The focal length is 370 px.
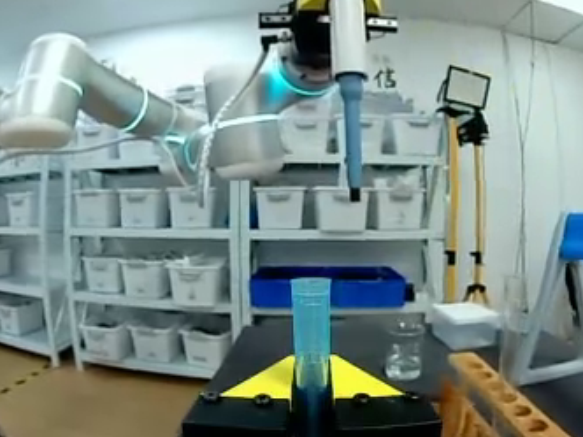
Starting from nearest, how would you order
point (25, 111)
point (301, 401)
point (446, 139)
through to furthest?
point (301, 401) < point (25, 111) < point (446, 139)

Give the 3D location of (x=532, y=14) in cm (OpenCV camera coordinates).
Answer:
(185.1, -161.8, 211.8)

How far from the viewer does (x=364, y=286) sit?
1919 millimetres

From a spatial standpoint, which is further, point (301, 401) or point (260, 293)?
point (260, 293)

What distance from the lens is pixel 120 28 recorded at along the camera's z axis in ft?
8.692

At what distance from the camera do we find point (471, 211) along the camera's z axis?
2.432 metres

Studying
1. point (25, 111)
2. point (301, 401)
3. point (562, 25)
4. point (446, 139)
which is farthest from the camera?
point (562, 25)

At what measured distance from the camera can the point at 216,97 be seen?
477 mm

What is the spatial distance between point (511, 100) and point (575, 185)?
89.8 centimetres

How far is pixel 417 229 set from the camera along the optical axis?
1.996m

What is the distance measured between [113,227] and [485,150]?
2.646 metres

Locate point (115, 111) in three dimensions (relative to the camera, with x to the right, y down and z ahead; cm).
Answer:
(-33.8, -20.4, 63.1)

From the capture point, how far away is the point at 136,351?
210.4cm

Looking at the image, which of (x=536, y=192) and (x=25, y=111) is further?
(x=536, y=192)

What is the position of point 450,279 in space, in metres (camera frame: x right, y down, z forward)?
(0.855, 0.331, 1.855)

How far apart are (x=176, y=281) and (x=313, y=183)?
108.2 centimetres

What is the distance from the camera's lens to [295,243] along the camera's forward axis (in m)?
2.550

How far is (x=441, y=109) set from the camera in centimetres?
182.5

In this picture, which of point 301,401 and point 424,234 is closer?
point 301,401

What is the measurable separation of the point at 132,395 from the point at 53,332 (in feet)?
2.685

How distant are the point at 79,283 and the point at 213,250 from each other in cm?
107.4

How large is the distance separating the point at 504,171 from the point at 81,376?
3.333 m

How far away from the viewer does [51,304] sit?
2.265 metres
